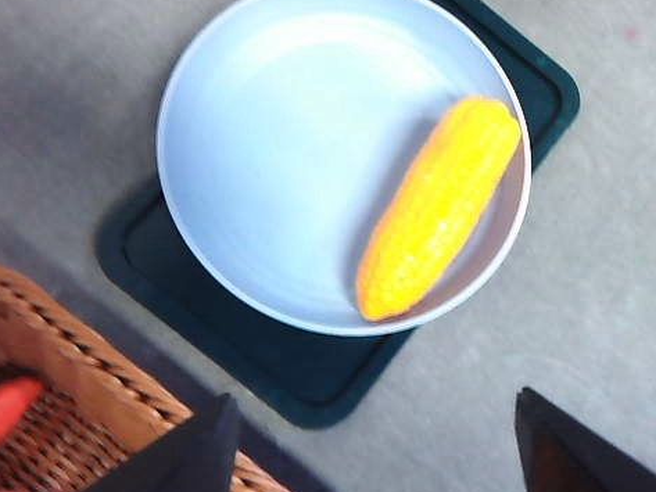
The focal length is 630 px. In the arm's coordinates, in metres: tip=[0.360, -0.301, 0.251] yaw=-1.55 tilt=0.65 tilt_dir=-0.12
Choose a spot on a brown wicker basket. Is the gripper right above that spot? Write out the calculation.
Brown wicker basket: pixel (101, 409)
Where the gripper would land: (336, 428)
Offset right in the picture ≈ -0.109 m
Offset up in the picture ≈ 0.008 m
Picture right, in the arm's axes = (cos(yaw), sin(yaw)) = (cos(-1.55), sin(-1.55)) = (0.021, -1.000)
Picture up, in the arm's axes = (-sin(yaw), cos(yaw)) = (1.000, 0.021)
Move = offset right × picture right + offset up × picture up = -0.109 × (0.021, -1.000) + 0.008 × (1.000, 0.021) = (0.006, 0.109) m
New position = tip + move = (0.360, -0.301) + (0.006, 0.109) = (0.366, -0.192) m
Length of the move = √(0.006² + 0.109²) = 0.109 m
Lined up (within 0.02 m)? 0.109 ≥ 0.02, so no
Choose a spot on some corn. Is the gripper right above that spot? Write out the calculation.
Corn: pixel (450, 180)
Where the gripper would land: (336, 428)
Offset right in the picture ≈ 0.057 m
Offset up in the picture ≈ 0.126 m
Picture right, in the arm's axes = (cos(yaw), sin(yaw)) = (cos(-1.55), sin(-1.55)) = (0.021, -1.000)
Picture up, in the arm's axes = (-sin(yaw), cos(yaw)) = (1.000, 0.021)
Move = offset right × picture right + offset up × picture up = 0.057 × (0.021, -1.000) + 0.126 × (1.000, 0.021) = (0.127, -0.054) m
New position = tip + move = (0.360, -0.301) + (0.127, -0.054) = (0.487, -0.355) m
Length of the move = √(0.127² + (-0.054)²) = 0.138 m
Lined up (within 0.02 m)? 0.138 ≥ 0.02, so no
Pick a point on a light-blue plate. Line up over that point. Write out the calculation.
Light-blue plate: pixel (303, 103)
Where the gripper would land: (336, 428)
Offset right in the picture ≈ -0.023 m
Offset up in the picture ≈ 0.187 m
Picture right, in the arm's axes = (cos(yaw), sin(yaw)) = (cos(-1.55), sin(-1.55)) = (0.021, -1.000)
Picture up, in the arm's axes = (-sin(yaw), cos(yaw)) = (1.000, 0.021)
Move = offset right × picture right + offset up × picture up = -0.023 × (0.021, -1.000) + 0.187 × (1.000, 0.021) = (0.187, 0.027) m
New position = tip + move = (0.360, -0.301) + (0.187, 0.027) = (0.547, -0.274) m
Length of the move = √(0.187² + 0.027²) = 0.189 m
Lined up to begin with (within 0.02 m)? 0.189 ≥ 0.02, so no
